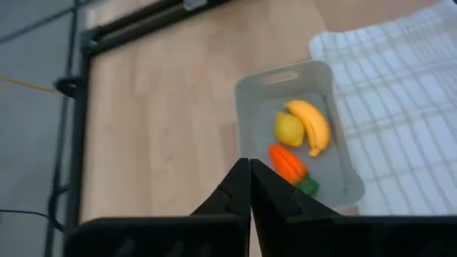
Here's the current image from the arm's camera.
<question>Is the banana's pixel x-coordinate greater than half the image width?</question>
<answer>yes</answer>
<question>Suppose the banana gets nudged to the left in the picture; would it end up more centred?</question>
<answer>yes</answer>
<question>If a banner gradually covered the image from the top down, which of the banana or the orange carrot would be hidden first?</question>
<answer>the banana</answer>
